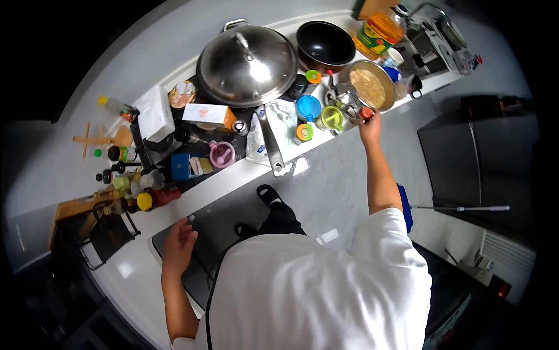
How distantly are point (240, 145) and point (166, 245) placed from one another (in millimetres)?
438

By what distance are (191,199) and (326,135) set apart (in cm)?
60.3

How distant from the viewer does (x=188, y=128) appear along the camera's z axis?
63.0 cm

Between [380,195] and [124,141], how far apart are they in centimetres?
101.3

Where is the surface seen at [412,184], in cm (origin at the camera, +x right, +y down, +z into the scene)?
(143.9, 1.1, 141.3)

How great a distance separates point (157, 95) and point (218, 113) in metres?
0.303

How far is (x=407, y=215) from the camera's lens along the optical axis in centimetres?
133.4

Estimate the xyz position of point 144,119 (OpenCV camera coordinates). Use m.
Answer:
(-0.474, -0.237, 0.506)

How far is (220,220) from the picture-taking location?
5.073 ft

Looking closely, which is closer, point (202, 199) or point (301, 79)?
point (301, 79)

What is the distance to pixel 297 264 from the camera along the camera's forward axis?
28.7cm

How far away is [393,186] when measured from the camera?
1.275ft

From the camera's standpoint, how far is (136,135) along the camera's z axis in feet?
2.101

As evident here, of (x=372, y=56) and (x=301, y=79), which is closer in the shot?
(x=301, y=79)

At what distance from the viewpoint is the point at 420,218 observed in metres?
1.427

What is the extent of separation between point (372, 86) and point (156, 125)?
86.3 cm

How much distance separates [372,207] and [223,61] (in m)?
0.571

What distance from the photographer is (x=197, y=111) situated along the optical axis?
18.55 inches

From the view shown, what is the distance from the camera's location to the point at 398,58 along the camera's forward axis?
53.3cm

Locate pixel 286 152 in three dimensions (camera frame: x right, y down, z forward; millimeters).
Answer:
(53, -113, 649)
